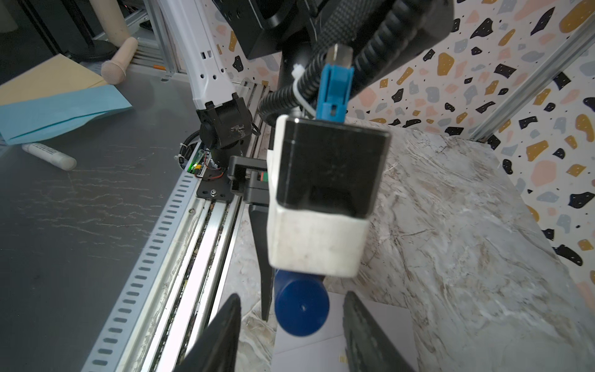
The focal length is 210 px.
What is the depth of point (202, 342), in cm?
6.6
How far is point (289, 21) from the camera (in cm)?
14.6
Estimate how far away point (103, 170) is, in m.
0.414
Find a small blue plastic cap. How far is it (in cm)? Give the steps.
Position in the image: (302, 298)
Opposite edges: (275, 314), (328, 300)
Span in pixels = √((328 - 275)² + (314 - 300)²) = 55 px
Actual span ≈ 2.4 cm
Depth = focal length · actual span / span in pixels = 210 · 2.4 / 55 = 9.2 cm
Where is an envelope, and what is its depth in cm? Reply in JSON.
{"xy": [312, 353], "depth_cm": 30.4}
